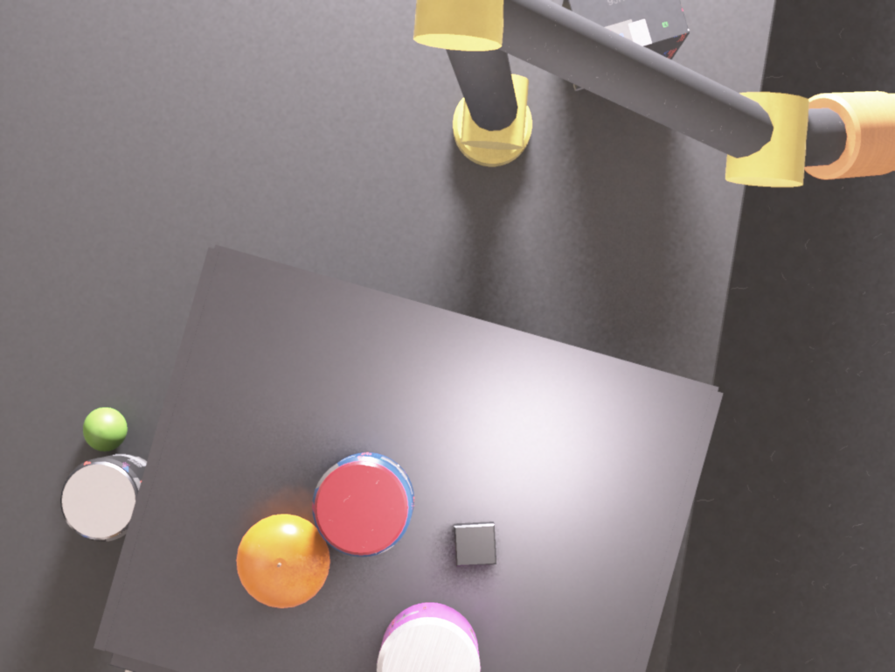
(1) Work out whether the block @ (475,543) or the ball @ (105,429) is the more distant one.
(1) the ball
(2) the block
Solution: (1) the ball
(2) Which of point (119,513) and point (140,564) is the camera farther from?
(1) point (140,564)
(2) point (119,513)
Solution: (2) point (119,513)
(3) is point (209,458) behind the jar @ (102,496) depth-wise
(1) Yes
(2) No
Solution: (2) No
